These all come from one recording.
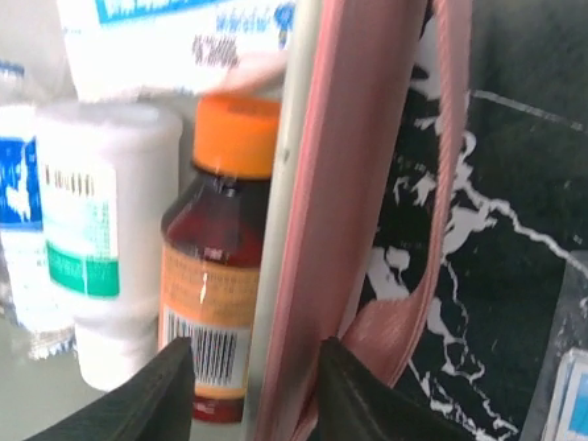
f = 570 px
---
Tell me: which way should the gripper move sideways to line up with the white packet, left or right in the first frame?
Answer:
left
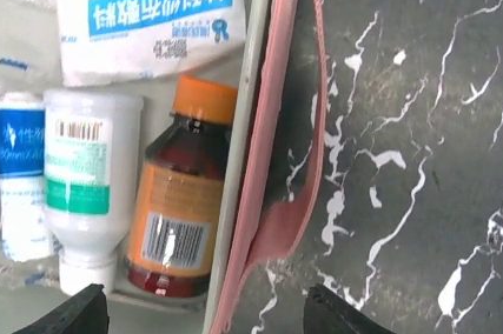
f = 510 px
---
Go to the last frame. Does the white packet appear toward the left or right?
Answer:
left
